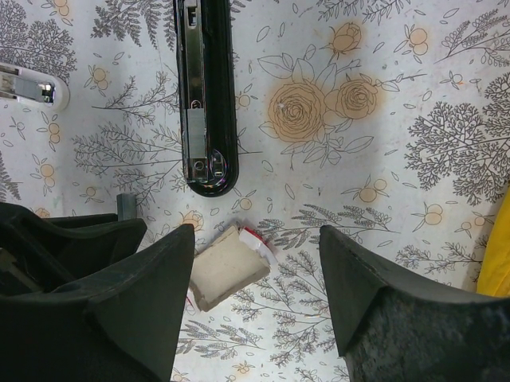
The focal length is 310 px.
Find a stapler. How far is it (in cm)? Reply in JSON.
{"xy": [205, 95], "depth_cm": 19.9}
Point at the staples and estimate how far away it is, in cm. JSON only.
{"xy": [126, 205], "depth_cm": 25.2}
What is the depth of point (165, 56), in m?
0.226
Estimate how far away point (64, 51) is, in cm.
23.8
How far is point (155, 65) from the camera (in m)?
0.228
